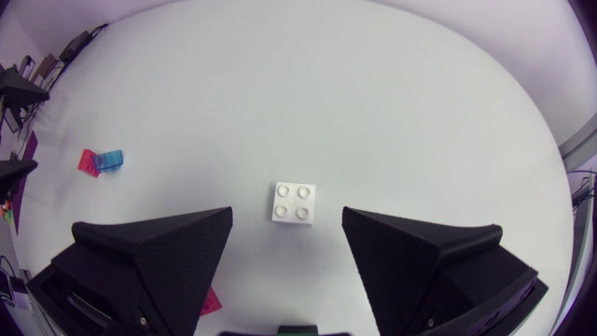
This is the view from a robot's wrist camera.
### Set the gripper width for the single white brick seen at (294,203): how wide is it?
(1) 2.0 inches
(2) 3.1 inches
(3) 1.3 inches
3

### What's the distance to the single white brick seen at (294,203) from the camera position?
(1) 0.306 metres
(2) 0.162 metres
2

